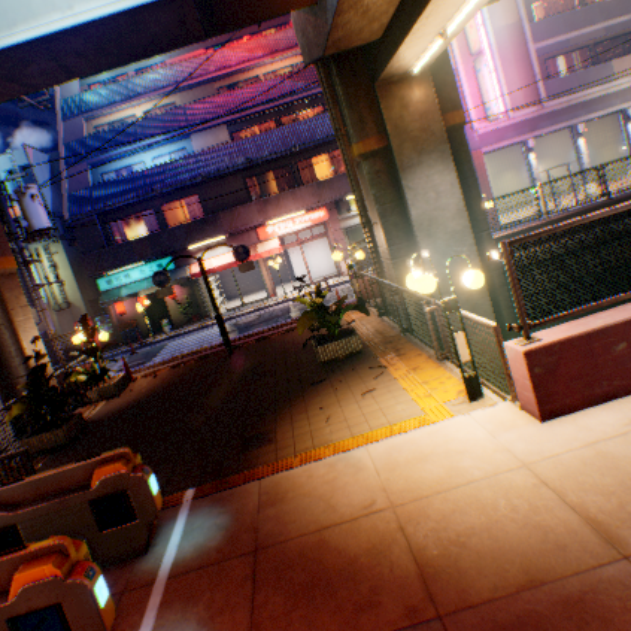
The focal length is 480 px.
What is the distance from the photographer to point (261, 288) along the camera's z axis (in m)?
33.1

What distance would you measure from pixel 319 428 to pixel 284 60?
27640 millimetres

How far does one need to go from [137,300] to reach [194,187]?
6952 mm

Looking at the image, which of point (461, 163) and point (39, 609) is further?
point (461, 163)

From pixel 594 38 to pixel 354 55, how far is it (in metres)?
20.7

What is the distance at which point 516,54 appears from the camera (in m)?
25.8

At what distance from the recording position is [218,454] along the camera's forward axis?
311 inches

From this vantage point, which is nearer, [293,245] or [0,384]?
[0,384]

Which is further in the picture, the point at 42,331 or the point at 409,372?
the point at 42,331

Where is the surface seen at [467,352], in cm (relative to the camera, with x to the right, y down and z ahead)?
(215, 51, 699)

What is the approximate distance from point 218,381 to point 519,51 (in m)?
24.9

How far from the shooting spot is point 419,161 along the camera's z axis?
1311cm

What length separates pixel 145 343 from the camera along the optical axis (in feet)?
81.7

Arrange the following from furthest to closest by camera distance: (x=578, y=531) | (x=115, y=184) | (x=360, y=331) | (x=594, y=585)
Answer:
1. (x=115, y=184)
2. (x=360, y=331)
3. (x=578, y=531)
4. (x=594, y=585)

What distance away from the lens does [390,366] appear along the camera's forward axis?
31.4ft

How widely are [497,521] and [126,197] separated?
24.6 m

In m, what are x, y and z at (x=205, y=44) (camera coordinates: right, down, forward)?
(-7.28, -17.83, 29.96)

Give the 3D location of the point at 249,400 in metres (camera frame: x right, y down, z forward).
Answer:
(-1.41, 1.76, 10.10)

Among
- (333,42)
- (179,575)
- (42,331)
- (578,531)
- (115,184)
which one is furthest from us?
(42,331)

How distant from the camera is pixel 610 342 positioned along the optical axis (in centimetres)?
594

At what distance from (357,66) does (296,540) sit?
12.1 m

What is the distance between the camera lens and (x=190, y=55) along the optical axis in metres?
30.0

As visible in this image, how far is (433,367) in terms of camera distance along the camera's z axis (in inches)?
347
